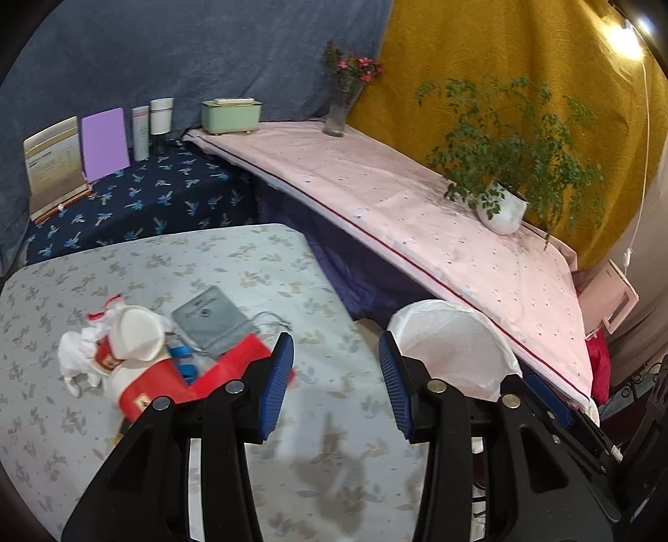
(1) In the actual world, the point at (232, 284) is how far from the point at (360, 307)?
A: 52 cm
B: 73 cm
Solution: A
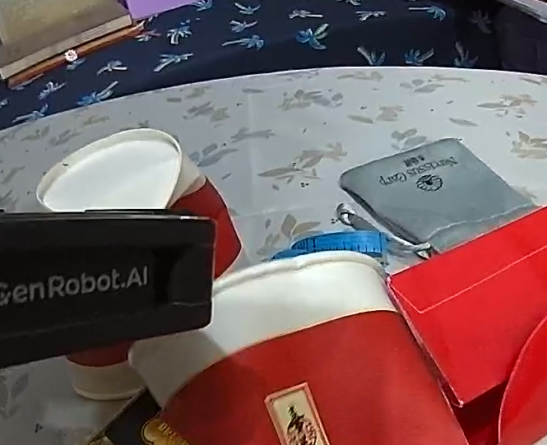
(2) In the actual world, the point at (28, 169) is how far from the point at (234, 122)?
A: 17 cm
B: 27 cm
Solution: A
